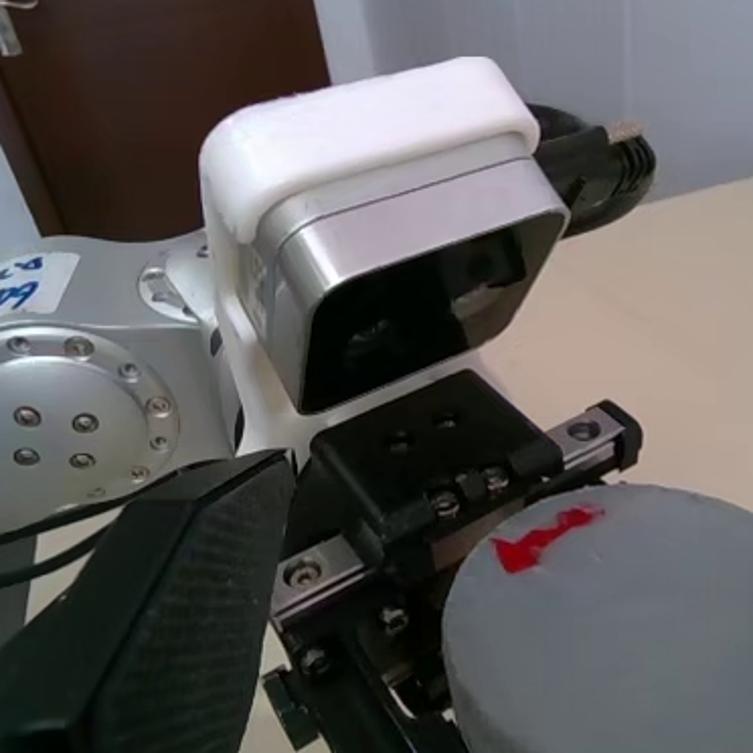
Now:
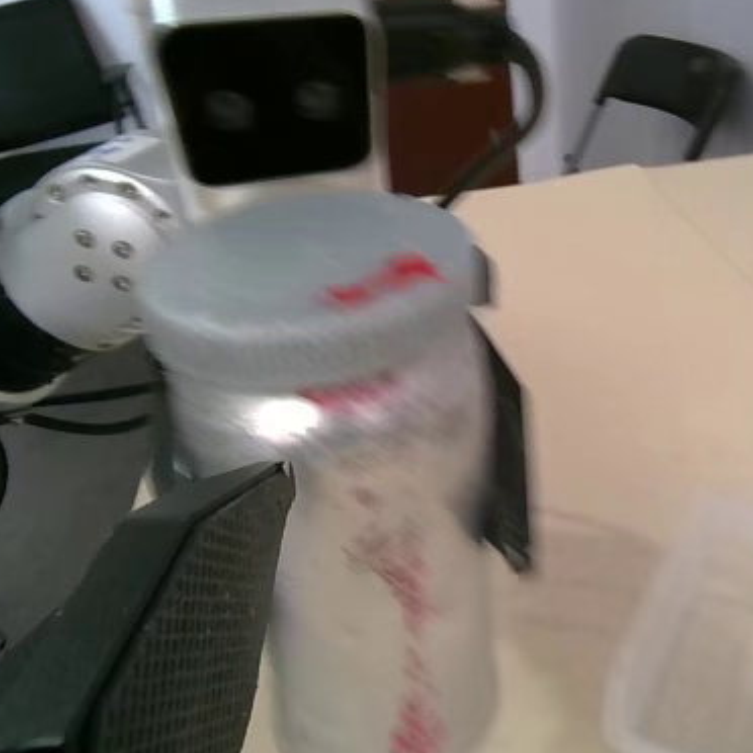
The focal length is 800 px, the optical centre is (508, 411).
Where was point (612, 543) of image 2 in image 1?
hidden
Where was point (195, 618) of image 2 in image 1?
on the gripper
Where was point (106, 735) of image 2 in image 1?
on the gripper
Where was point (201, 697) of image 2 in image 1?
on the gripper
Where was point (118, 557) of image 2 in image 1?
on the gripper
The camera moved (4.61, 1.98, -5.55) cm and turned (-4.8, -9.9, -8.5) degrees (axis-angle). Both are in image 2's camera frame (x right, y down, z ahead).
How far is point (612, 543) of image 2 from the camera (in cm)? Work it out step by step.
Match in image 1: hidden, so can't triangulate
Depth by eye ≈ 35.8 cm
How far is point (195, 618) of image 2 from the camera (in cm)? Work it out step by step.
Match in image 1: it moves with the camera, so can't triangulate
Depth by eye ≈ 7.1 cm
